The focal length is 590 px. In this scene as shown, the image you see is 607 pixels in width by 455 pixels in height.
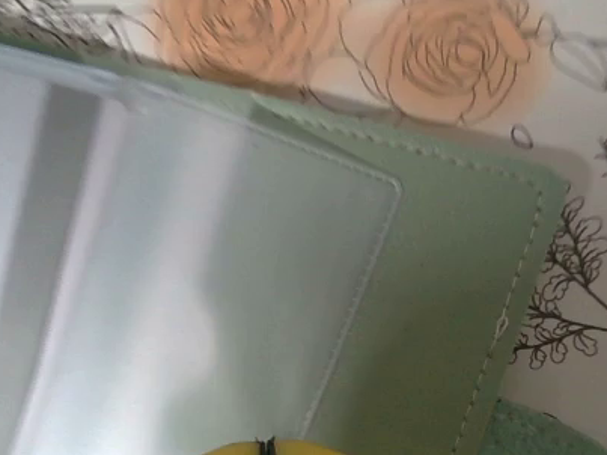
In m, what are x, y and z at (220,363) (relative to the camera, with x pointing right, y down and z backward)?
(-0.016, 0.027, -0.113)

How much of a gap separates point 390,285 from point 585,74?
50mm

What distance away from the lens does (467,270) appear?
107mm

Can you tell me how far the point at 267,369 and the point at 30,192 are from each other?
62 millimetres

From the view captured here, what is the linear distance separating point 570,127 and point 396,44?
0.035 metres

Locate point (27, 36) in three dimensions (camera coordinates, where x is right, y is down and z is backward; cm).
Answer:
(-6.4, -4.4, -13.2)

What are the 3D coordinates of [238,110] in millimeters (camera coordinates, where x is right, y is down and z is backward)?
(-13, -23, -114)

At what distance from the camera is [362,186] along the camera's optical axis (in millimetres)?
110

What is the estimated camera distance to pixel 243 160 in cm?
11.3

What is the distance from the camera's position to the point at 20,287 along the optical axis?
0.396ft

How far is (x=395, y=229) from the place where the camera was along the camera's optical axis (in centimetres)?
10.9

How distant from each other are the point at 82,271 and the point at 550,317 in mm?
91

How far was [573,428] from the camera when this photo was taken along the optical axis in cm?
10.6

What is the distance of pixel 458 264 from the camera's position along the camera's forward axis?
10.7 centimetres

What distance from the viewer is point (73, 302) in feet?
0.389

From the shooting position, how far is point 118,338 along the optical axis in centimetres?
11.7

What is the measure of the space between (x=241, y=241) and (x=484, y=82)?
0.054m

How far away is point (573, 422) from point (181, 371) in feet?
0.238
